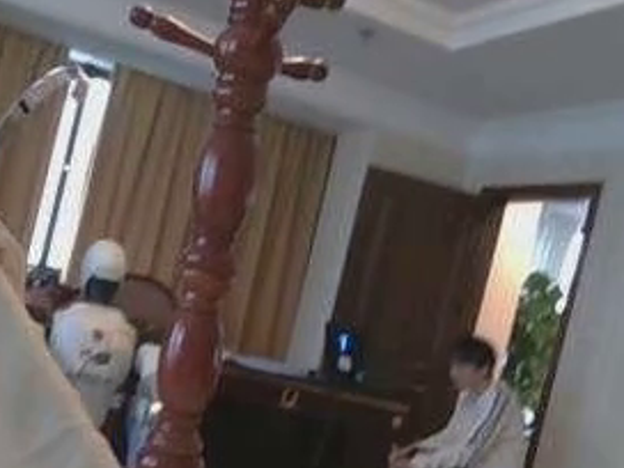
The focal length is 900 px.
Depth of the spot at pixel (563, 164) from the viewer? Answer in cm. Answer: 494
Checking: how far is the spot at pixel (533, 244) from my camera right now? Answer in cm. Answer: 502
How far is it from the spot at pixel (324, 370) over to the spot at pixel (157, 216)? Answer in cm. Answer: 183
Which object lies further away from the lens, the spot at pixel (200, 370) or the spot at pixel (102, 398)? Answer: spot at pixel (102, 398)
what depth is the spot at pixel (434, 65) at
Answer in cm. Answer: 463
